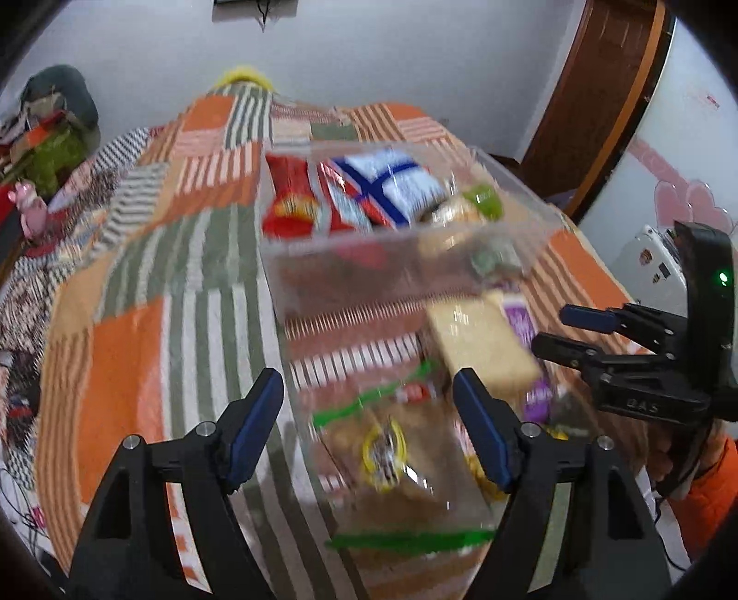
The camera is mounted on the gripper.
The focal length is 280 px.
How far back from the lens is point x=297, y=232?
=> approximately 16.3 centimeters
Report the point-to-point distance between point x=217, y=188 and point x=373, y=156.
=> approximately 33.6 centimeters
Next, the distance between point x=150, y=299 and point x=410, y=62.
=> approximately 173.2 centimeters
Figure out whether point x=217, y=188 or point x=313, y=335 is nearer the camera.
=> point x=313, y=335
